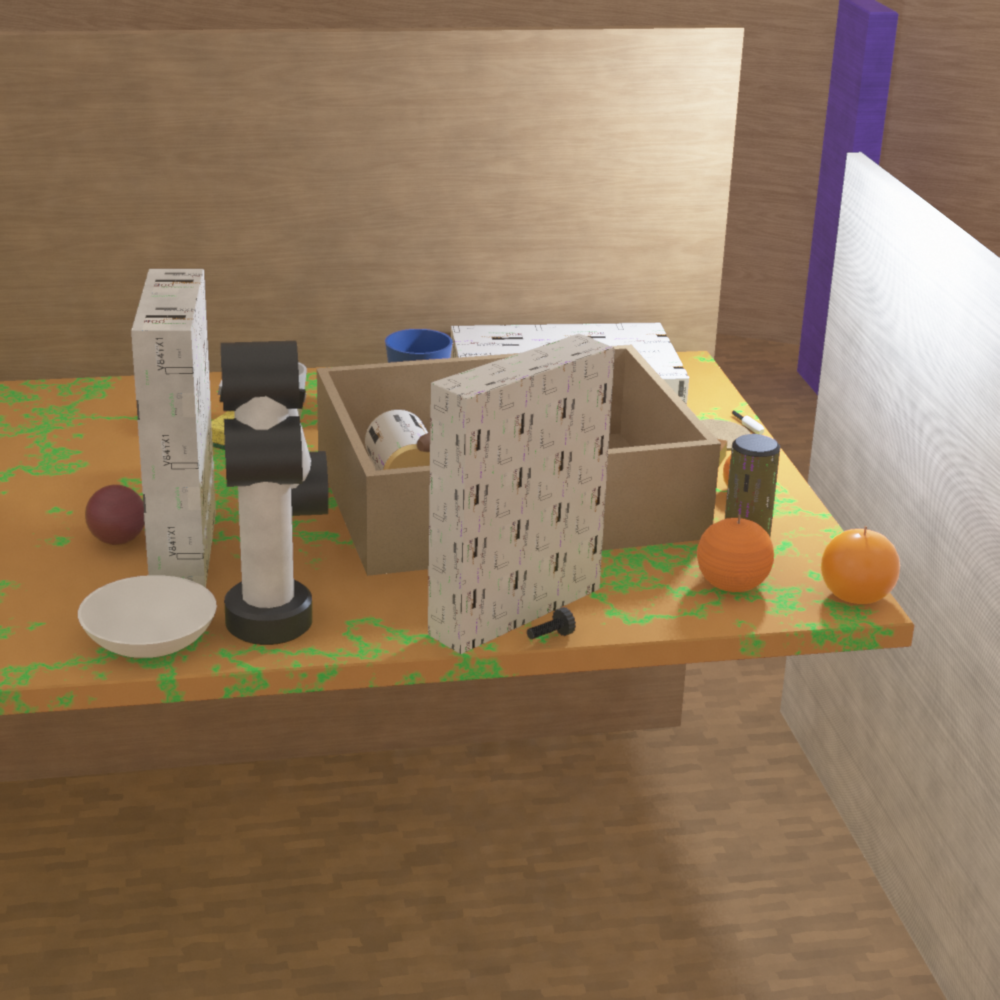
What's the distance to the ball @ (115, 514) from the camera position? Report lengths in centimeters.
191 cm
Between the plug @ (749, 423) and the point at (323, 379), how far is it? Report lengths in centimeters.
57 cm
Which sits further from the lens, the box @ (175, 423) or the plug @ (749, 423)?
the plug
